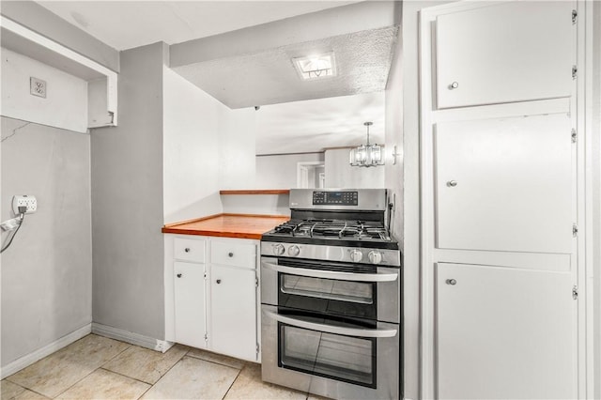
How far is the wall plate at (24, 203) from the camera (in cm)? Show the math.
Endpoints: (12, 205), (37, 205)
Real span ~ 16.4 cm
Apparent span = 37 - 12 = 25 px
Focal length ~ 240 px
Distance from the camera = focal length * real span / apparent span = 240 * 16.4 / 25 = 157.4 cm
